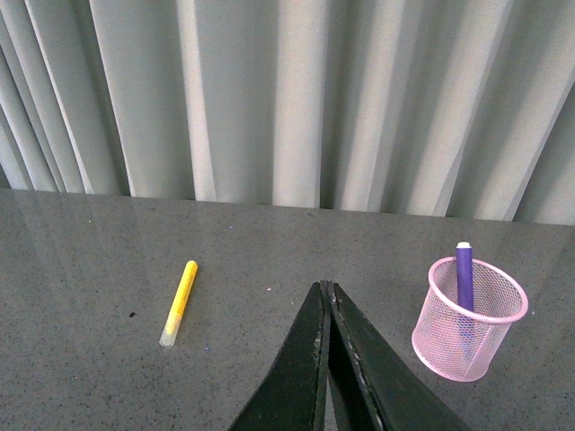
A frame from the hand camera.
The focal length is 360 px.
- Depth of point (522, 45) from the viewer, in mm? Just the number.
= 529
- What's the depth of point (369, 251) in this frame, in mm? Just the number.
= 555
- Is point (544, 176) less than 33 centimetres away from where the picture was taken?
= No
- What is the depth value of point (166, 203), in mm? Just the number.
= 655
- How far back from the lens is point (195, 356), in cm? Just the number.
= 37.5
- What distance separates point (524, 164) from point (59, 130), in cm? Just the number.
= 77.2
